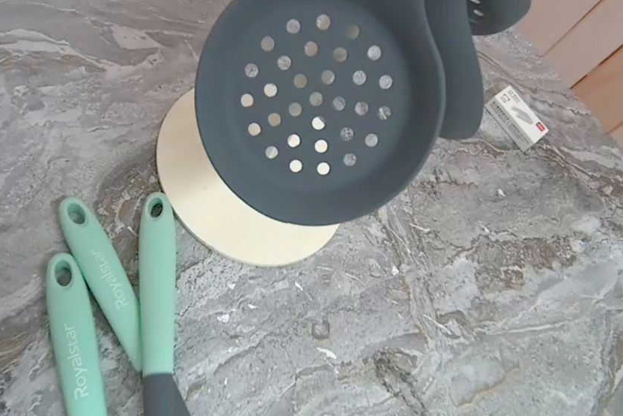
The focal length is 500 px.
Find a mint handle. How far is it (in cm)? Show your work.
Location: (93, 252)
Edge pixels: (66, 198), (141, 348)
Apparent span = sqrt((141 - 66)^2 + (348 - 198)^2) = 168 px
Real span: about 9.2 cm
Distance from the camera = focal length * real span / apparent span = 500 * 9.2 / 168 = 27.4 cm
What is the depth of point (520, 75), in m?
0.52
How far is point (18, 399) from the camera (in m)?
0.24
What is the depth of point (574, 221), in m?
0.45
